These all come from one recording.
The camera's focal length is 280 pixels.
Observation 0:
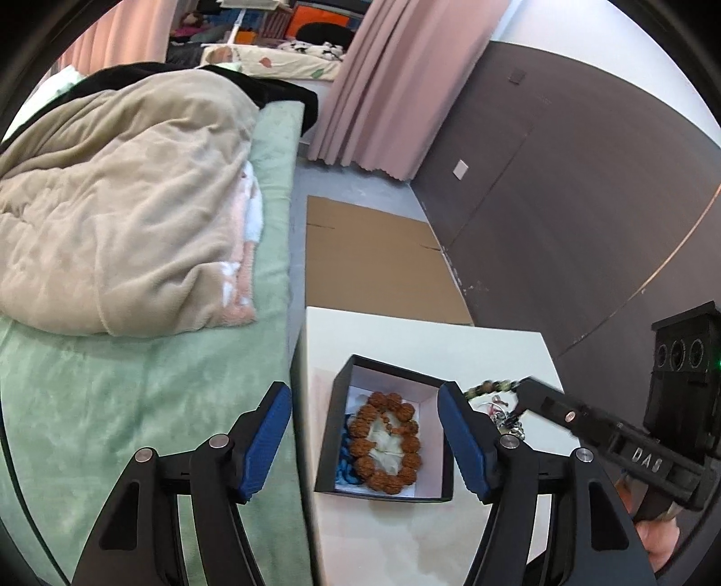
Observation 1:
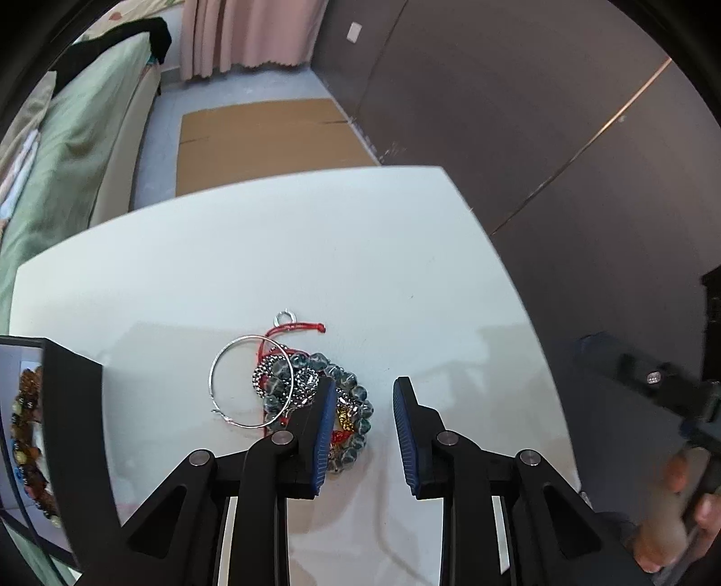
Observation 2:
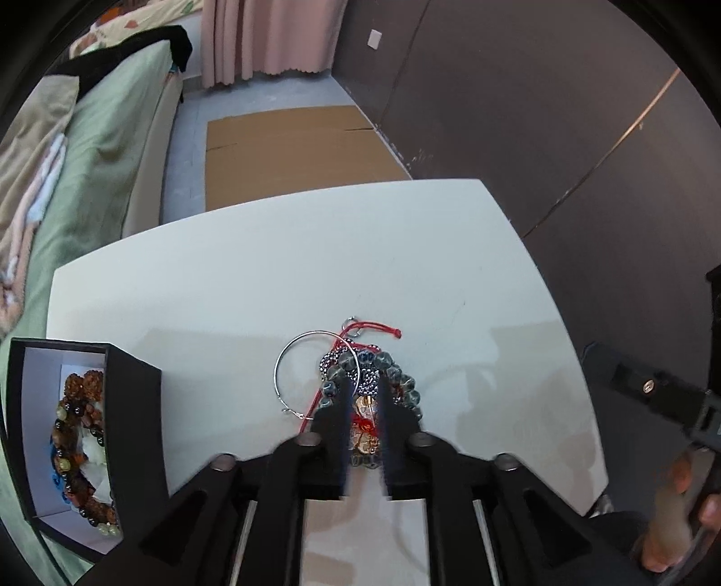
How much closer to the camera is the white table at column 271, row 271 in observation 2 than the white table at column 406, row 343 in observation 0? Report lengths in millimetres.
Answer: 168 mm
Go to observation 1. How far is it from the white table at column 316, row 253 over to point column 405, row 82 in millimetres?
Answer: 832 mm
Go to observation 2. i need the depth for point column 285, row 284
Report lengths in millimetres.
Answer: 175 mm
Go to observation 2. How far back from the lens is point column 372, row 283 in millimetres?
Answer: 189 mm
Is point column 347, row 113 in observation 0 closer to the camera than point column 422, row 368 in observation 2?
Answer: No
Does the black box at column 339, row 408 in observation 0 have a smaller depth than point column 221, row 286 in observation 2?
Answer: No
